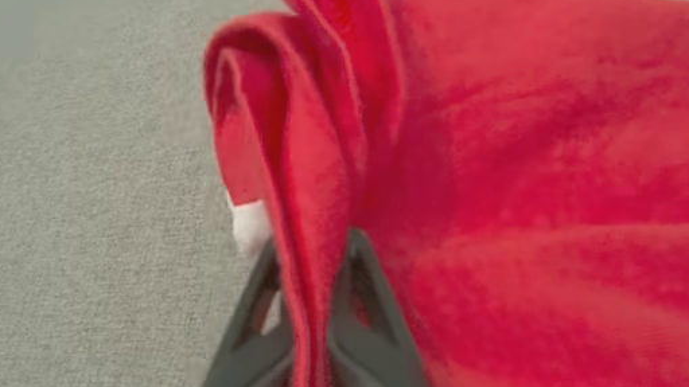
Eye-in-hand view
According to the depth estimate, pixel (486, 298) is 12.8cm from the camera.
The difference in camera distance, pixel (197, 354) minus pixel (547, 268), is 7.3cm.
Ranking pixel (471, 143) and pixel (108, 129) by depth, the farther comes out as pixel (108, 129).
